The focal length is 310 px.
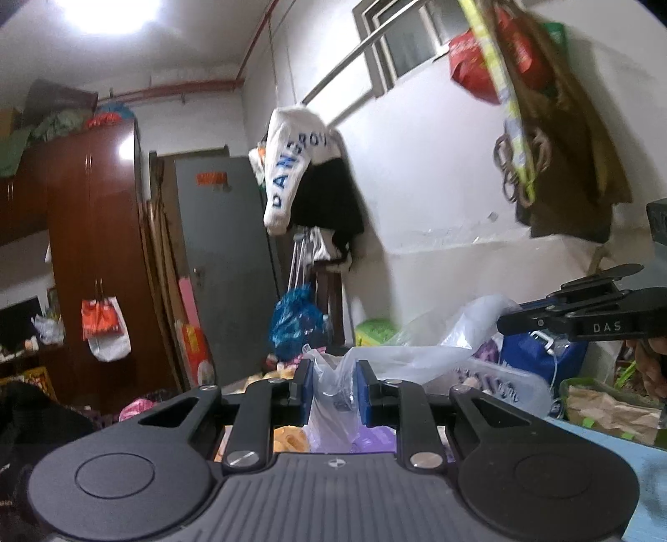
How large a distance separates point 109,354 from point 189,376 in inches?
26.45

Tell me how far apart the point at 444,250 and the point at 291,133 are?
0.800 meters

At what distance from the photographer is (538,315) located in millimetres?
198

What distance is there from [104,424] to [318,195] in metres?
1.339

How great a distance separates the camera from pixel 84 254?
1.646 metres

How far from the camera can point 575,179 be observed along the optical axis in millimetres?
435

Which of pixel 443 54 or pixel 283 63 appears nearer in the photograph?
pixel 443 54

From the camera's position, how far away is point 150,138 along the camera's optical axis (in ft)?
7.229

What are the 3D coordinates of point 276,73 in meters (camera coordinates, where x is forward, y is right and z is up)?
(1.824, -0.426, 1.638)

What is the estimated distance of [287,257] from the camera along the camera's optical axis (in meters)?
2.553

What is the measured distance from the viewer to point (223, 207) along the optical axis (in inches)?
94.88

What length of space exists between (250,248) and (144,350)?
1.207 m

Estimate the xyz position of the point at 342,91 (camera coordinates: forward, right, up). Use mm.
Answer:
(1277, 39, 994)

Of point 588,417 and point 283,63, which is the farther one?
point 283,63

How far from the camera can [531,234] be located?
539 millimetres

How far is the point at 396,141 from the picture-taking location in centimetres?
110.0

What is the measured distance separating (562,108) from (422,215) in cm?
69.7

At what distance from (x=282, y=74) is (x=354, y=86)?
934mm

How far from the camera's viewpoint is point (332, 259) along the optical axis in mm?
1471

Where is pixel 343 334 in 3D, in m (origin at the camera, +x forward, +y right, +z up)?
(1.687, 0.048, -0.207)

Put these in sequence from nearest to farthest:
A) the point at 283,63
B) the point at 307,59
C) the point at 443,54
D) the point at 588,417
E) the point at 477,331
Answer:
1. the point at 477,331
2. the point at 588,417
3. the point at 443,54
4. the point at 307,59
5. the point at 283,63

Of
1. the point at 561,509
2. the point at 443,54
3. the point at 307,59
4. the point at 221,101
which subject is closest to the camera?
the point at 561,509

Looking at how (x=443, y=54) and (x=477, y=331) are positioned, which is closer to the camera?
(x=477, y=331)
